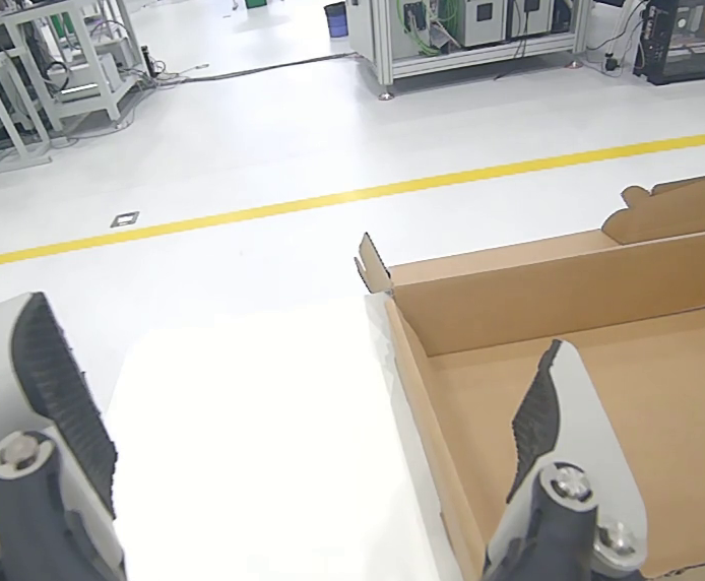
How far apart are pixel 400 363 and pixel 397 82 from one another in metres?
3.18

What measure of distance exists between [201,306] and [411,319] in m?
1.39

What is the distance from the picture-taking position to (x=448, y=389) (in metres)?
0.39

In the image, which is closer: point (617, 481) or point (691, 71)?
point (617, 481)

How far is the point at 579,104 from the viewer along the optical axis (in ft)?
8.56

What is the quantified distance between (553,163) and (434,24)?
4.683 ft

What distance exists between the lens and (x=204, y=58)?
4366mm

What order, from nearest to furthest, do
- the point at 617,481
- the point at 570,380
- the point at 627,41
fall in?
the point at 617,481 → the point at 570,380 → the point at 627,41

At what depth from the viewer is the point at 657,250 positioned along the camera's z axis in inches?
16.07

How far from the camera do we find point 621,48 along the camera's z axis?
3.02 meters

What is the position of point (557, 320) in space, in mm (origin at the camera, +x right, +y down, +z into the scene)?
(168, 25, 419)

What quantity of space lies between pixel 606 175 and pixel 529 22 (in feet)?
4.82

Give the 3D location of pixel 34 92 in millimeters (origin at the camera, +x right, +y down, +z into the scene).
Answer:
(-2332, -1467, 3349)

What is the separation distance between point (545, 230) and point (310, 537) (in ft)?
5.57

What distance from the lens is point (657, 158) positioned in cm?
210.4

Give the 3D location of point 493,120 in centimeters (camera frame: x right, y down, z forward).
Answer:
(70.5, -85.6, 257.8)

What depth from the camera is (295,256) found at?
1843mm

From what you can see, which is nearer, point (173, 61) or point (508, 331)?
point (508, 331)

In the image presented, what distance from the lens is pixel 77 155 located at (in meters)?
3.03

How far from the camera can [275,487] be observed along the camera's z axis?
0.33m

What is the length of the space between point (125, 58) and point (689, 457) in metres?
4.52

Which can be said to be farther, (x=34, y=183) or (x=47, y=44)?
(x=47, y=44)

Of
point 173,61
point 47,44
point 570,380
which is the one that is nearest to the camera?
point 570,380
